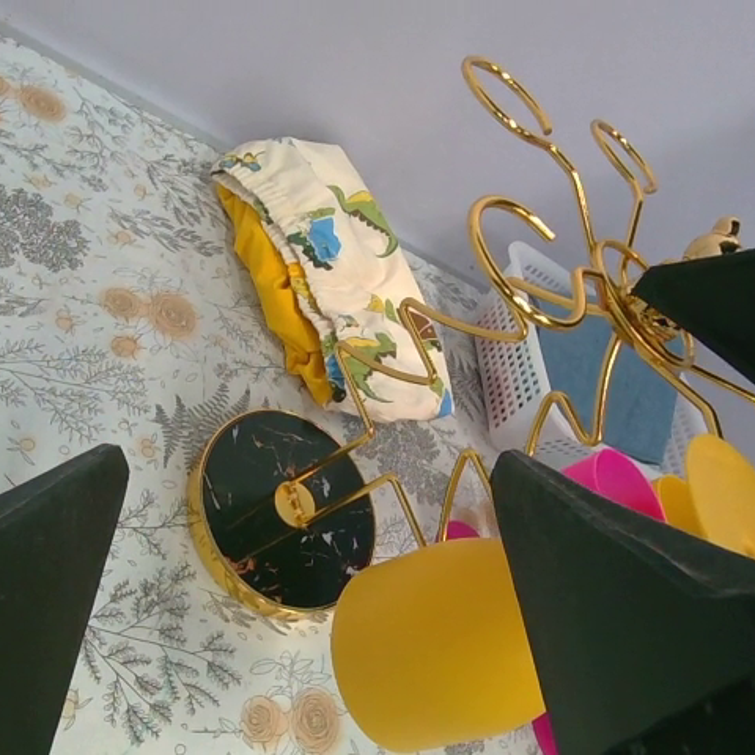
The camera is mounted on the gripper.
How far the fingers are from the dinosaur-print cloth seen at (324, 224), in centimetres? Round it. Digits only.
45
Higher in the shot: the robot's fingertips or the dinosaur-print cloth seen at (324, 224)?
the dinosaur-print cloth seen at (324, 224)
